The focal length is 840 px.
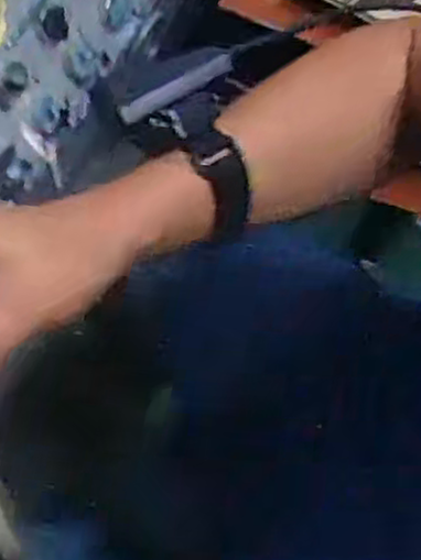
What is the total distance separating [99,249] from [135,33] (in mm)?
409

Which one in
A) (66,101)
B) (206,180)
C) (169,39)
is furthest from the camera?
(169,39)

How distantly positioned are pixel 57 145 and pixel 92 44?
0.093 meters

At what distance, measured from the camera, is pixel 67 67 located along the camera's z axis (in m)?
0.682

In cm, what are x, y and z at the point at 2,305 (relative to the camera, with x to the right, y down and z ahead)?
(-8.8, 1.1, 34.9)

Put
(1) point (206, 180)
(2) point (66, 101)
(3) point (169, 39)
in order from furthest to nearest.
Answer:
1. (3) point (169, 39)
2. (2) point (66, 101)
3. (1) point (206, 180)

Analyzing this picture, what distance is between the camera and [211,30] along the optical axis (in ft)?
2.651

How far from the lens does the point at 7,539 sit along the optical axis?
1.143 feet

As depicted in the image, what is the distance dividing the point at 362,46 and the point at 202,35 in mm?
370

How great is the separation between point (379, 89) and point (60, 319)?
8.34 inches

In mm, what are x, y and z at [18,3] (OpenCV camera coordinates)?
(-150, -217, 635)

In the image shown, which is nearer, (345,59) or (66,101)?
(345,59)

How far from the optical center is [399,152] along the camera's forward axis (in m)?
0.458

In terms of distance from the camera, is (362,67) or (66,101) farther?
(66,101)

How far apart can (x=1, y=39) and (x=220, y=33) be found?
0.263 m

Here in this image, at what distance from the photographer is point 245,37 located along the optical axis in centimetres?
85.2

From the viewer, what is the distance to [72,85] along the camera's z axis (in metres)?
0.684

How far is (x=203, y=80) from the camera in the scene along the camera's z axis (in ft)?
1.373

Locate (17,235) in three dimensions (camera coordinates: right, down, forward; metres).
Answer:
(-0.086, -0.020, 0.366)

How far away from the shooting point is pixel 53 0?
656 mm

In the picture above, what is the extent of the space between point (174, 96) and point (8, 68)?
270 millimetres

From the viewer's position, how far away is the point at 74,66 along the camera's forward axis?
2.251ft
